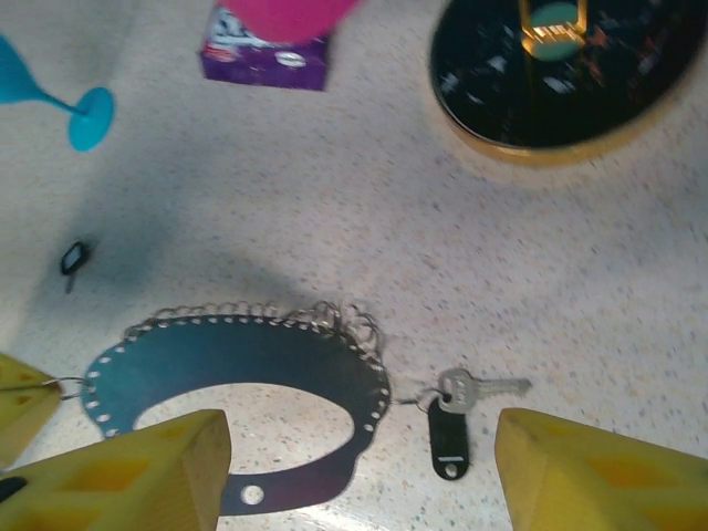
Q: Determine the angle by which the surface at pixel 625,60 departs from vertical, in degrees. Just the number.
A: 89
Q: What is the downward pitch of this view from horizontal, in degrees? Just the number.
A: 63
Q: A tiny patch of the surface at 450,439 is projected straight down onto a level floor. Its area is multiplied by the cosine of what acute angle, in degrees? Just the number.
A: 5
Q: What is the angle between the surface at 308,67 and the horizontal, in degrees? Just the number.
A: 36
